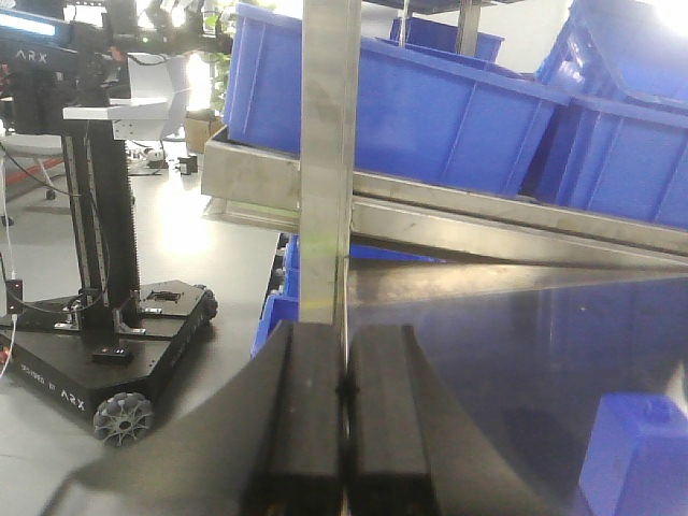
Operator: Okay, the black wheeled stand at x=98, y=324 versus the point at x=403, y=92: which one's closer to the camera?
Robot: Comparing the black wheeled stand at x=98, y=324 and the point at x=403, y=92, the smaller distance from the camera belongs to the point at x=403, y=92.
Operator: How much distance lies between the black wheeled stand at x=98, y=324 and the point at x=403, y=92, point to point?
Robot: The real-world distance between the black wheeled stand at x=98, y=324 and the point at x=403, y=92 is approximately 4.2 feet.
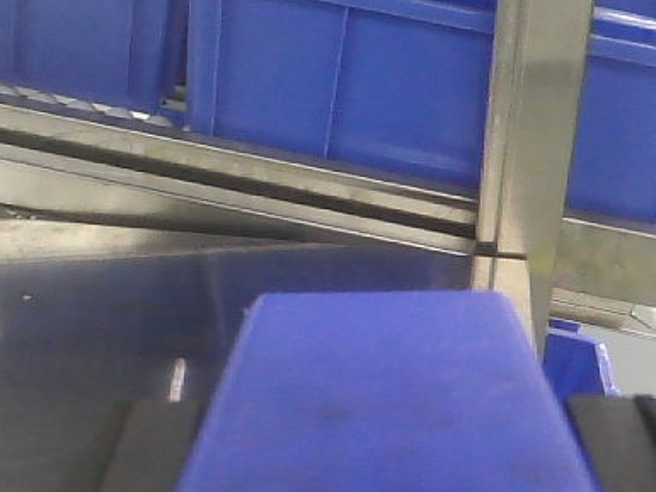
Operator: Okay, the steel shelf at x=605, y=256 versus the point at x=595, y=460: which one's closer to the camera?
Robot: Comparing the steel shelf at x=605, y=256 and the point at x=595, y=460, the smaller distance from the camera belongs to the point at x=595, y=460.
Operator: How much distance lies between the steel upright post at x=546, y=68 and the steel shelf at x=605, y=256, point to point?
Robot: The real-world distance between the steel upright post at x=546, y=68 and the steel shelf at x=605, y=256 is approximately 0.6 feet.
